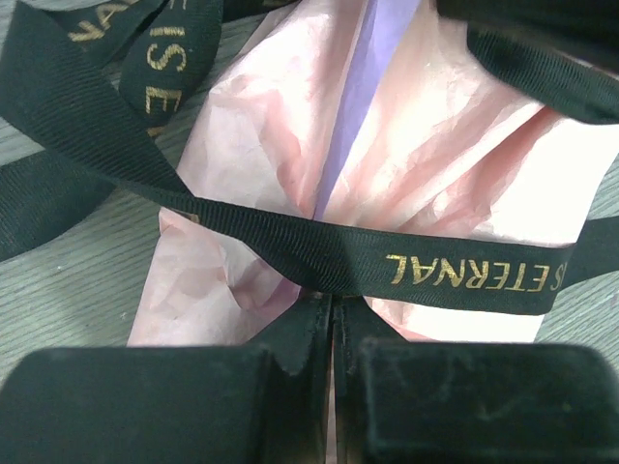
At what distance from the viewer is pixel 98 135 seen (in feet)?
0.325

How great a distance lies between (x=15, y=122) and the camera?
9.6 cm

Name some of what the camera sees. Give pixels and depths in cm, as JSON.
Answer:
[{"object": "pink paper", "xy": [431, 145], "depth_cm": 12.7}, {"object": "ribbon", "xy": [469, 275], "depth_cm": 12.1}]

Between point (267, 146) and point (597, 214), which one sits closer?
point (267, 146)

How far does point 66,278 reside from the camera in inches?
5.17

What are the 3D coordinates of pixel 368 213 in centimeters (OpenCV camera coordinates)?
(1.8, -0.6, 12.9)

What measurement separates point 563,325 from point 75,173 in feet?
0.658

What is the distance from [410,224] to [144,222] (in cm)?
8.5

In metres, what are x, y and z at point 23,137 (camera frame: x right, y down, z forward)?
(-0.083, -0.028, 0.127)

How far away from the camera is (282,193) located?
0.388 ft

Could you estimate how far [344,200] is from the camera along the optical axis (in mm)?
125

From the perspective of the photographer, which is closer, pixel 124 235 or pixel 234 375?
pixel 234 375

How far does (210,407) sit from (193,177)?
0.312 ft

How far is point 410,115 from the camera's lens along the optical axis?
0.410ft

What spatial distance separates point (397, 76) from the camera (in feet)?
0.399

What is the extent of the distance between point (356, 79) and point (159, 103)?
5.3 centimetres

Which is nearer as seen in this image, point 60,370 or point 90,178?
point 60,370

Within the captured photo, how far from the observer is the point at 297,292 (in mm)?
123
